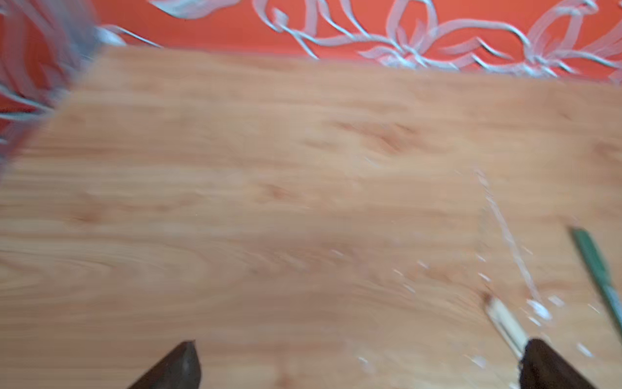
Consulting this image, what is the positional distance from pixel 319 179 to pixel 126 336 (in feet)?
0.731

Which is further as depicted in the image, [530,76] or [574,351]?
[530,76]

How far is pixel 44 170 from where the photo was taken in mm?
413

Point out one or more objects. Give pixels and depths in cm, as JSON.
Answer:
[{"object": "green pen", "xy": [610, 300], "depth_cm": 29.1}, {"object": "tan pen", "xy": [504, 324], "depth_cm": 29.4}]

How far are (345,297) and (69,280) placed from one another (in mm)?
251

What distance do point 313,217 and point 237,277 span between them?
0.095 metres

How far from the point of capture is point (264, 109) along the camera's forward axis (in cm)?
46.5

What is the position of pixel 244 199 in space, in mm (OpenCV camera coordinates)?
(-70, 4, 384)

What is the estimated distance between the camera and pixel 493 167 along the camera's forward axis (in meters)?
0.396

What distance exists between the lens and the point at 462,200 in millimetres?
370

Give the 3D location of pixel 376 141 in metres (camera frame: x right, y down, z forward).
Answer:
(0.089, -0.067, 0.426)

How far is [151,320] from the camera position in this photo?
317 millimetres

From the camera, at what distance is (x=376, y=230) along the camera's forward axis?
354 millimetres

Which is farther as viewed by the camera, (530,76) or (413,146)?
(530,76)

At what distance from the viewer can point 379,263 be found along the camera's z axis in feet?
1.095

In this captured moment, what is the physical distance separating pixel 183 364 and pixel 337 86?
1.456ft

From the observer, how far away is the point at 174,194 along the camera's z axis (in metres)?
0.390

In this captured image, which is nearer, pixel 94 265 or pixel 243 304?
pixel 243 304
